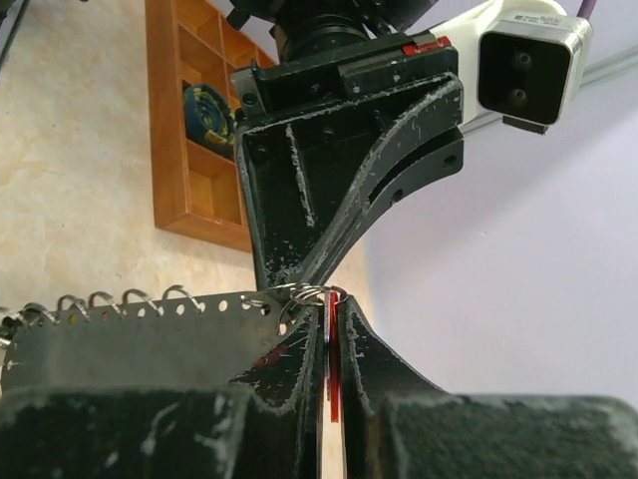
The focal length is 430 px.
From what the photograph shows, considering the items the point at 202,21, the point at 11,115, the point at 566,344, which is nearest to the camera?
the point at 11,115

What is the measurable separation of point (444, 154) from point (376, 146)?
0.045 m

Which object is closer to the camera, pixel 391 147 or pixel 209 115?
pixel 391 147

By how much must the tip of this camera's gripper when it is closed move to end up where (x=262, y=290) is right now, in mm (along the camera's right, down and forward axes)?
(-25, -3, 8)

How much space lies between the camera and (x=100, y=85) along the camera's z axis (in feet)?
1.530

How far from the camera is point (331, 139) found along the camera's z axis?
0.620ft

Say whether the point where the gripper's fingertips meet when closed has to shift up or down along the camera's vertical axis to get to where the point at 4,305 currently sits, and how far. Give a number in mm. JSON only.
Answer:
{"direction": "down", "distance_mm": 27}

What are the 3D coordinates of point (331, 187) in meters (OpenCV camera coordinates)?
(0.005, -0.021, 0.176)

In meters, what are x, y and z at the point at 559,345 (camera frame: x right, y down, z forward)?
(0.414, 0.182, 0.710)

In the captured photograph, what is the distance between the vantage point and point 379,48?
0.606 ft

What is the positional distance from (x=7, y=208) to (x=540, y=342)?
2.509ft

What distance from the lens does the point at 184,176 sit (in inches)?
18.21

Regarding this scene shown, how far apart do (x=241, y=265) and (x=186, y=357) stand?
1.347ft

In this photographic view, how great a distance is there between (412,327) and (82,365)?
0.743 meters

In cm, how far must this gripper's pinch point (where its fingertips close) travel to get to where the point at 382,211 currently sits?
6.1

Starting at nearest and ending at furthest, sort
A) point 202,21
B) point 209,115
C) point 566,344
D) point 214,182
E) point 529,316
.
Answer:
1. point 209,115
2. point 214,182
3. point 202,21
4. point 566,344
5. point 529,316

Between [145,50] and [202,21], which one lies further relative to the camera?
[202,21]

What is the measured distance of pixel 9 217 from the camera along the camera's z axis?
34.9 cm

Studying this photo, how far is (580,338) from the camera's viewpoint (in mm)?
698

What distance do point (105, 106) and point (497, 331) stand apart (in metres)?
0.704

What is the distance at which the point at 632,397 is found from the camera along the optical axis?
63.3cm

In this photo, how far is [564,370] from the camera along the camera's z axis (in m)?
0.692

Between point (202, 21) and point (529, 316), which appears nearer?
point (202, 21)

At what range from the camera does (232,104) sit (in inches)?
25.03

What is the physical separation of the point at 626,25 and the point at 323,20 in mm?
868

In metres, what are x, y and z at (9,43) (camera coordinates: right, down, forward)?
(-0.273, -0.173, 0.395)

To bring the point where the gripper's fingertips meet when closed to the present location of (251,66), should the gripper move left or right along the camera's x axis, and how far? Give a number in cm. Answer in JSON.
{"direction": "left", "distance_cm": 3.4}
